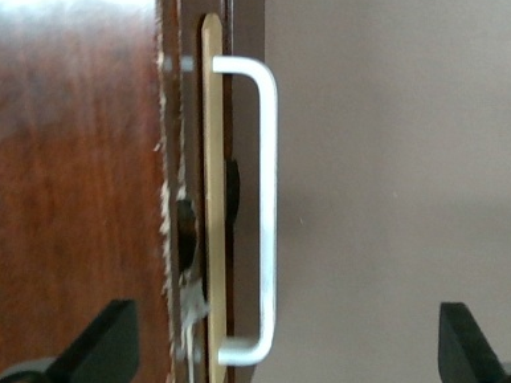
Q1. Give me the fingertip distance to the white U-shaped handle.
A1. 13.2 centimetres.

